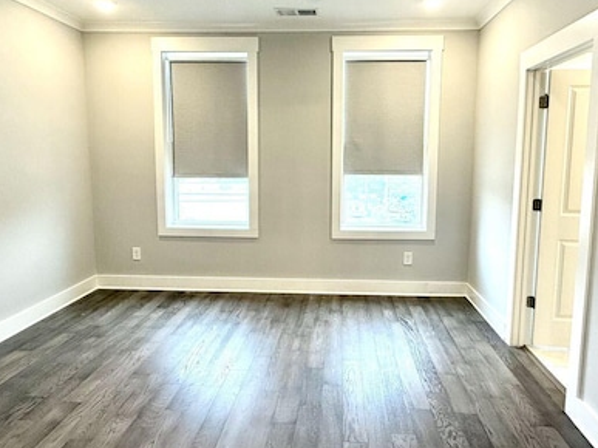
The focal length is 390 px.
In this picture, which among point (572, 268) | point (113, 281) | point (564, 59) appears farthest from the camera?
point (113, 281)

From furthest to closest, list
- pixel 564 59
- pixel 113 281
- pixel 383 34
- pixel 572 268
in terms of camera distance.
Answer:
pixel 113 281 → pixel 383 34 → pixel 572 268 → pixel 564 59

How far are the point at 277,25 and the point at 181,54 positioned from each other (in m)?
1.00

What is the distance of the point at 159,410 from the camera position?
89.3 inches

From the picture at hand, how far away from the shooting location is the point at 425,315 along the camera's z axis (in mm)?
3436

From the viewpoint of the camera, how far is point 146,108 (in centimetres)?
392

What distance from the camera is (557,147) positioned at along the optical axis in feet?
8.37

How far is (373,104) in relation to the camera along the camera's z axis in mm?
3712

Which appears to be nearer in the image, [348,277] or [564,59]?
[564,59]

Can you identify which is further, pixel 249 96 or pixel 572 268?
pixel 249 96

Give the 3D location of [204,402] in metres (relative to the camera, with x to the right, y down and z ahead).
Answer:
(-0.51, 0.99, 2.32)

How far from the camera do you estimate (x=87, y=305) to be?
3.85m

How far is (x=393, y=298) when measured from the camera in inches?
152

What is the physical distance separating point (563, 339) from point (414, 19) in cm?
292

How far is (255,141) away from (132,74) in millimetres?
1377

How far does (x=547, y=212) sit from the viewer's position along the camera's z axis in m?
2.64

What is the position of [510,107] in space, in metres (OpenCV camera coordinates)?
(1.63, -0.90, 2.81)

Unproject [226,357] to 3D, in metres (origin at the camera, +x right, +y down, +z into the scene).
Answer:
(-0.48, 0.91, 2.82)

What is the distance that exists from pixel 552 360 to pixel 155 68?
4.19m

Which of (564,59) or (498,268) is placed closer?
(564,59)

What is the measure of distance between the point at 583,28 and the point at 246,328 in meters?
3.00

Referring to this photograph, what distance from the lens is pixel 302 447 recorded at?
1932 mm

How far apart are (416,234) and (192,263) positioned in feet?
7.59
